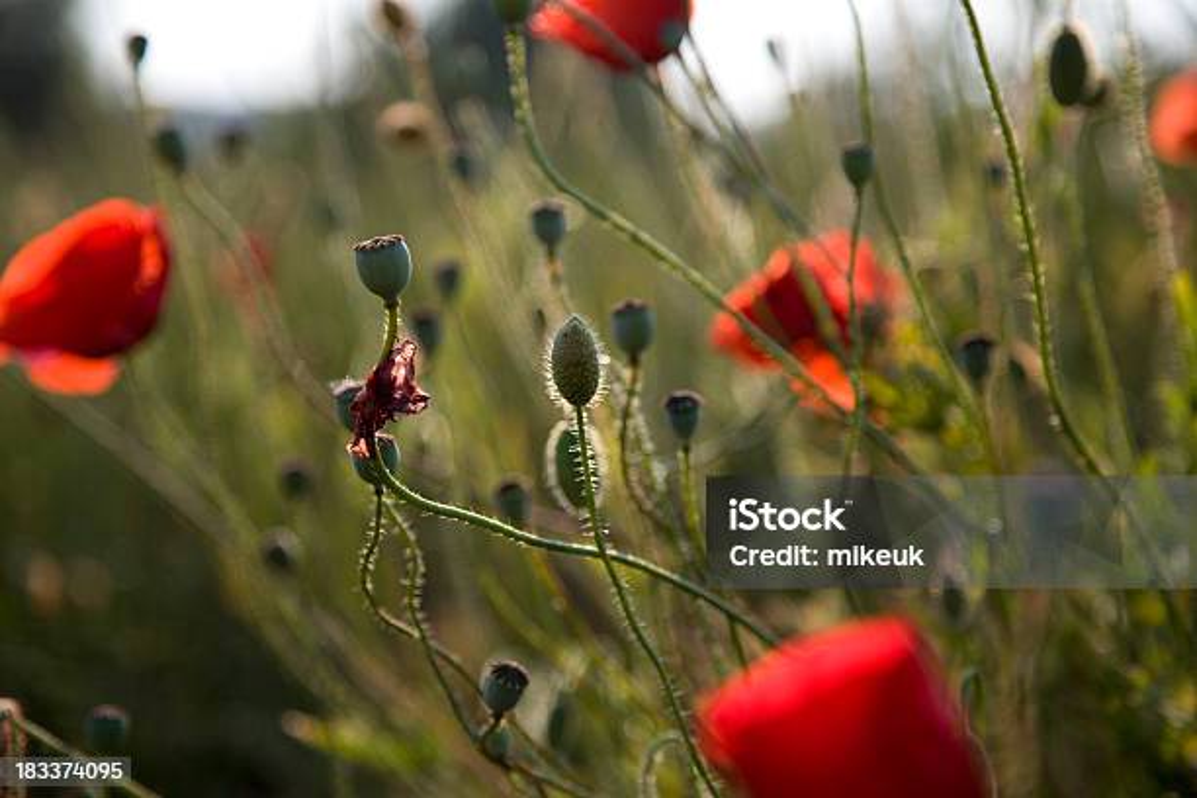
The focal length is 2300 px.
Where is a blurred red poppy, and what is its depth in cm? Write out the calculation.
Location: (798, 315)
Edge pixels: (720, 349), (883, 268)
Span in the image = sqrt((883 - 720)**2 + (349 - 268)**2) = 182 px
True span ~ 5.0 cm
Depth = focal length * true span / span in the image = 2300 * 5.0 / 182 = 63.2 cm
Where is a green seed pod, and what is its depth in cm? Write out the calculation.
Location: (576, 362)
Edge pixels: (574, 315), (577, 405)
Span in the image = sqrt((577 - 574)**2 + (405 - 315)**2) = 90 px
True span ~ 1.8 cm
Depth = focal length * true span / span in the image = 2300 * 1.8 / 90 = 46.0 cm
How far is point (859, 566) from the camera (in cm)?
57.3
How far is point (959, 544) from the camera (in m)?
0.583
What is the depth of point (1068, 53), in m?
0.556
